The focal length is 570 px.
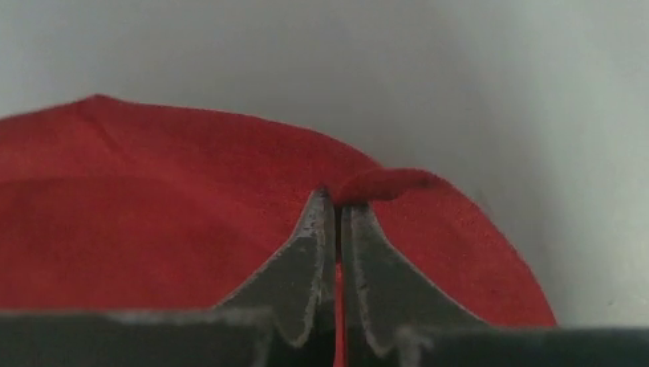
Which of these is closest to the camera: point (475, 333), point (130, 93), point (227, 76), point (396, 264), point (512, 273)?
point (475, 333)

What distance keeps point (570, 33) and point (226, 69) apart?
215 mm

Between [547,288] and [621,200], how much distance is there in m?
0.07

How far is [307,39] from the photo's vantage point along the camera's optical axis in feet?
1.10

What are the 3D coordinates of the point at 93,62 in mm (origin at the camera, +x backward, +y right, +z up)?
(-445, -179, 94)

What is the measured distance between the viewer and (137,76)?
42.5cm

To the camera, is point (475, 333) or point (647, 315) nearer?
point (475, 333)

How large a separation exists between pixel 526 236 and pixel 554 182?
0.04 m

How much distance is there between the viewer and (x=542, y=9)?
260mm

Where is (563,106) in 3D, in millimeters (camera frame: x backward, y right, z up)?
(-274, 117, 38)

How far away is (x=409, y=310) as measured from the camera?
0.08 meters

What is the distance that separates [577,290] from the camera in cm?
30.9

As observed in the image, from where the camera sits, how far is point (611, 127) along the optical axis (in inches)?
10.47

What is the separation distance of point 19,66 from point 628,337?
0.56 meters

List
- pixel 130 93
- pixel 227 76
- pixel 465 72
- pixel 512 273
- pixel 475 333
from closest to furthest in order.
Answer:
pixel 475 333
pixel 512 273
pixel 465 72
pixel 227 76
pixel 130 93

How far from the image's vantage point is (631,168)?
26.9cm

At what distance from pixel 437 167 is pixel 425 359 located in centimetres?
29.8

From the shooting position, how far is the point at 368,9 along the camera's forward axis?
0.31 meters

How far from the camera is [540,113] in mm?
281

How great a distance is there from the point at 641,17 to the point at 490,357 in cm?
25.9

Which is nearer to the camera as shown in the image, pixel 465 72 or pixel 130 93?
pixel 465 72

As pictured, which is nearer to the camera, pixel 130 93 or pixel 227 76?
pixel 227 76

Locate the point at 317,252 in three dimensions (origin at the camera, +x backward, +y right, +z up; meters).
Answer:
(-0.101, -0.001, -0.012)
